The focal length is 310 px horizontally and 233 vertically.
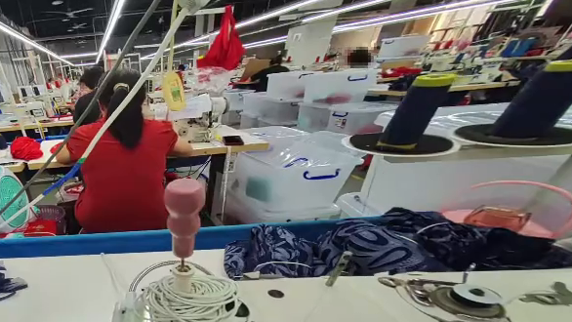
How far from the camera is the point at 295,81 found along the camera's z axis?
4.40 m

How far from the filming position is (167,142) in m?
1.10

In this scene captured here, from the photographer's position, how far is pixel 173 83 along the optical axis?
423mm

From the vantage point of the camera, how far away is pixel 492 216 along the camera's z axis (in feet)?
1.81

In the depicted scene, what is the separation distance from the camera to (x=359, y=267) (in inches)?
18.07

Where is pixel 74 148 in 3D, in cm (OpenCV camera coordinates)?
(-68.6, -11.5, 101.0)

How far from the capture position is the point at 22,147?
45.32 inches

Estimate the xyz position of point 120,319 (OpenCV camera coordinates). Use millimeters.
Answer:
(-104, 157, 192)

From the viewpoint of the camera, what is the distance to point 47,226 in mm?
1070

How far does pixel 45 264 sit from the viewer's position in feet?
1.44

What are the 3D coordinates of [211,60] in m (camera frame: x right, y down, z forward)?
(-0.345, -0.655, 1.764)

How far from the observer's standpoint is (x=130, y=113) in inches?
39.52
